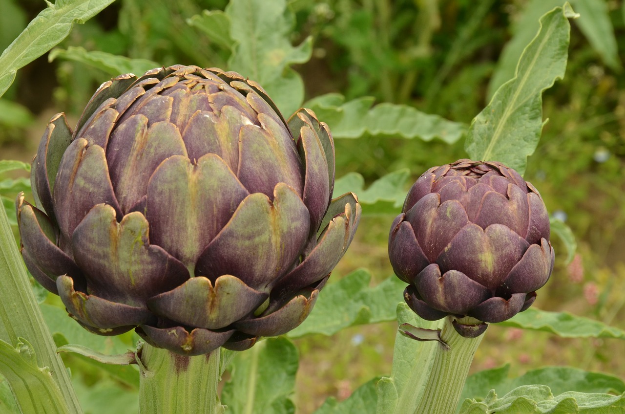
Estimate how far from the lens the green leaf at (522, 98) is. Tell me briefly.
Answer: From the lens, the green leaf at (522, 98) is about 348 millimeters away.
